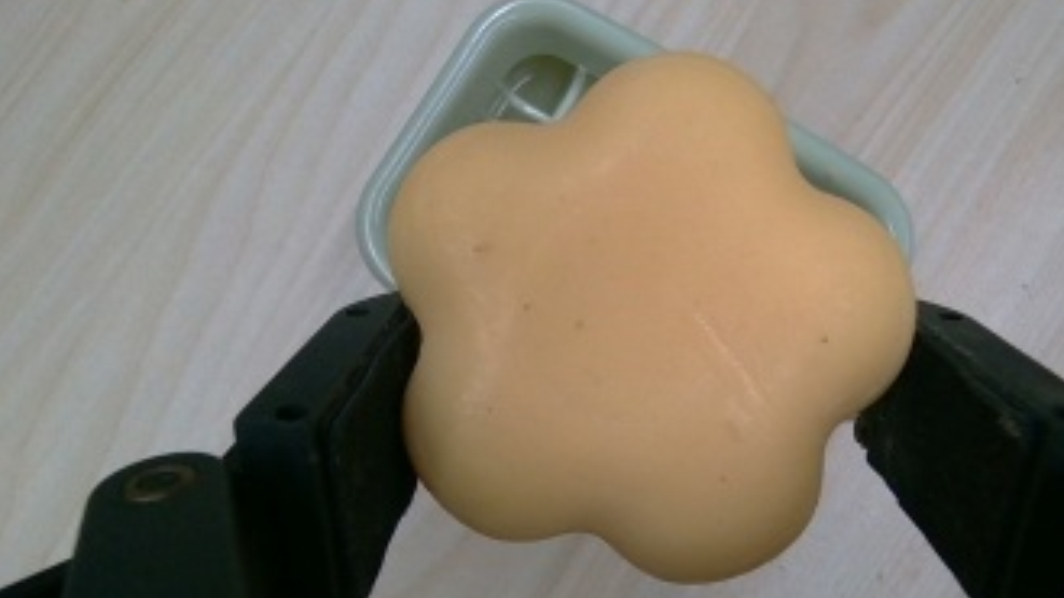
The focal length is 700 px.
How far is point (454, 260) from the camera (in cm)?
8.1
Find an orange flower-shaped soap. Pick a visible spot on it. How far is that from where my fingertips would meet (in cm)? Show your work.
Where the fingertips would meet: at (665, 383), depth ~ 11.2 cm
Orange flower-shaped soap: at (661, 302), depth ~ 7.8 cm
Ahead = object depth - fingertip depth = 7.8 - 11.2 = -3.4 cm
Right of the fingertips ~ -0.4 cm
Down from the fingertips ~ -1.1 cm
Straight-line distance = sqrt(ahead**2 + right**2 + down**2) = sqrt((-3.4)**2 + (-0.4)**2 + (-1.1)**2) = 3.6 cm
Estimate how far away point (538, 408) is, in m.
0.077
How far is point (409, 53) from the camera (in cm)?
20.8
